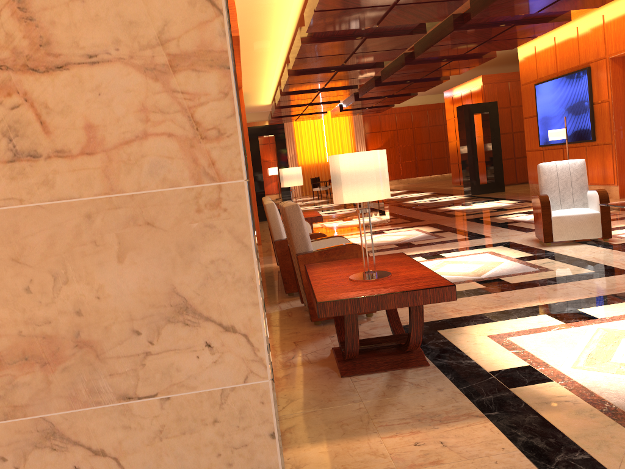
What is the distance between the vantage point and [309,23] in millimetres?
7802

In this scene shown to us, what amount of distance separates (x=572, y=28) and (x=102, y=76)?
11666mm

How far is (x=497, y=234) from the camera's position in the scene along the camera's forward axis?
25.0ft

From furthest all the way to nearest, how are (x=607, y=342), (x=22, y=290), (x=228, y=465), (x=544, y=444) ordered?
(x=607, y=342) > (x=544, y=444) > (x=228, y=465) > (x=22, y=290)

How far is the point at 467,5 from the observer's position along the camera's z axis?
11000 mm

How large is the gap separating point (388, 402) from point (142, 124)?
1.90 metres

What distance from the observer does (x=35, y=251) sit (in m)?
1.50

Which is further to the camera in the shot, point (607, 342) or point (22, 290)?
point (607, 342)

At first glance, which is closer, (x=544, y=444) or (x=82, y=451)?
(x=82, y=451)

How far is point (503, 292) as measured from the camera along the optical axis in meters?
4.53

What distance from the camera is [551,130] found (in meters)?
10.1

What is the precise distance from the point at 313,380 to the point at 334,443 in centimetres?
75

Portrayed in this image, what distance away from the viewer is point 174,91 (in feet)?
4.99

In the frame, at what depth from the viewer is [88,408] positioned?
1.55m

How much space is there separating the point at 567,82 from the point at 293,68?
5.69 meters

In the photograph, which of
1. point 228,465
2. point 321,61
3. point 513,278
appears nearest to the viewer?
point 228,465

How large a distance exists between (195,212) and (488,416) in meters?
1.72

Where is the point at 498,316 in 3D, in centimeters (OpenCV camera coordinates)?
(135, 75, 392)

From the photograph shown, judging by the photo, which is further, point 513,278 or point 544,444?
point 513,278

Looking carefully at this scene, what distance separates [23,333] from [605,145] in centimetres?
1108

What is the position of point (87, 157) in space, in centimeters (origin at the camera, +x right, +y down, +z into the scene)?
(-63, -15, 151)

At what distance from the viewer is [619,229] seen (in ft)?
22.7

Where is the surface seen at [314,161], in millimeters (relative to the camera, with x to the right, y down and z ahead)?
(102, -2454, 25868)
